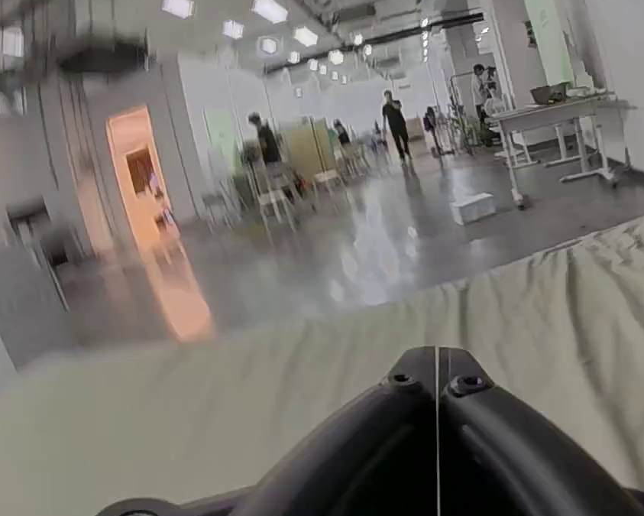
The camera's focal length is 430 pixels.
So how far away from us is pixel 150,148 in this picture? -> 727.0 cm
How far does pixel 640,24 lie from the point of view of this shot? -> 183.0 cm
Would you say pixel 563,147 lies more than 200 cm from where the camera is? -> Yes
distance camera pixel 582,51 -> 303.3 cm
